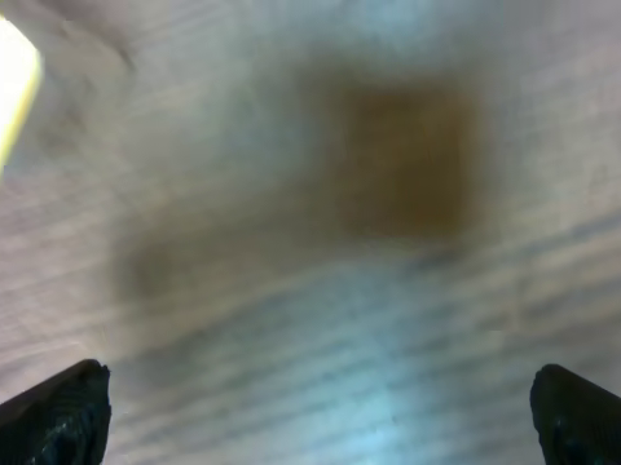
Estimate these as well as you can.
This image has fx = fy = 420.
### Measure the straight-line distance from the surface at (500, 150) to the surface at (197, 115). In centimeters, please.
7.3 centimetres

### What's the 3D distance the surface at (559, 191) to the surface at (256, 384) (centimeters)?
9.6 centimetres

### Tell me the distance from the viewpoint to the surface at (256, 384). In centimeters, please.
12.3 centimetres

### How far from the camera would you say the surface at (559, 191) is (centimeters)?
9.8 centimetres

